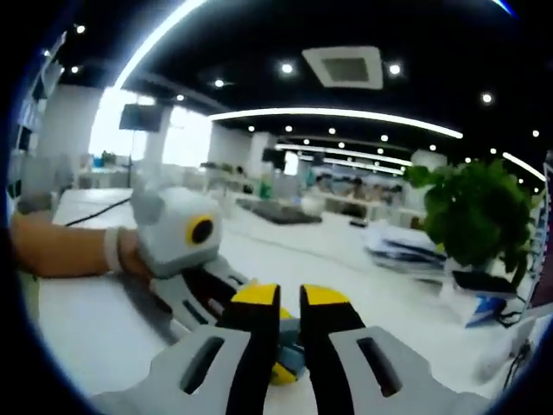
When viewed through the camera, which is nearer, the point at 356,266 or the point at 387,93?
the point at 356,266

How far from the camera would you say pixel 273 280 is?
0.262 meters

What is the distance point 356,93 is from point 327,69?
3.498 ft

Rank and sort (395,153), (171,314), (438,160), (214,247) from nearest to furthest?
(171,314), (214,247), (438,160), (395,153)

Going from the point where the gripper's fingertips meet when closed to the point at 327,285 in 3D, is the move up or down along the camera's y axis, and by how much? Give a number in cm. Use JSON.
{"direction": "down", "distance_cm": 7.6}

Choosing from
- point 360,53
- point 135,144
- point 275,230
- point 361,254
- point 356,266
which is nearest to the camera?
point 356,266

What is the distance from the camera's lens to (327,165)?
5.208 m

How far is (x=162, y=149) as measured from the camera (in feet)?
11.654

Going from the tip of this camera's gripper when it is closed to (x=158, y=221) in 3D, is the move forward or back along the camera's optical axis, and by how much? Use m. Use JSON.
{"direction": "back", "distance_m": 0.021}

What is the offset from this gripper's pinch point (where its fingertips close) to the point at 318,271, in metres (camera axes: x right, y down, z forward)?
(0.046, 0.070, 0.182)

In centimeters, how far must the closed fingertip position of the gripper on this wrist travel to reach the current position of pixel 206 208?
8.9

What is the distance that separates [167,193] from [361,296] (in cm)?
27.9

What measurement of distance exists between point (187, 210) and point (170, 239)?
0.025m

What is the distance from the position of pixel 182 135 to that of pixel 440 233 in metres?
5.103

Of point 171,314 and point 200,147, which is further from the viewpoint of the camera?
point 200,147

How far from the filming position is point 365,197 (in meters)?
3.360

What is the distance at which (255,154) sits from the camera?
5691 millimetres

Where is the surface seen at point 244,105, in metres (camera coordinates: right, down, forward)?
(-1.084, -2.511, 4.251)

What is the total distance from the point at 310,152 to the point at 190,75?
149.27 inches

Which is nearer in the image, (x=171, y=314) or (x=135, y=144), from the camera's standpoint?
(x=171, y=314)

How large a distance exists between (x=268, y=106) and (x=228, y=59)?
6.332 feet

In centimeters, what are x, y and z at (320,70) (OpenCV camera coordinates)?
(49.8, -190.5, 213.2)

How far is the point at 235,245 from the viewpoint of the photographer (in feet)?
1.221

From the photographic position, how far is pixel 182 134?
398.9 cm

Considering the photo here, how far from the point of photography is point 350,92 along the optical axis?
2875 millimetres

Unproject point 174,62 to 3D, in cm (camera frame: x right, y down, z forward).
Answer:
(-210.9, -261.7, 219.8)

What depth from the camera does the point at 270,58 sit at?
226.6 centimetres
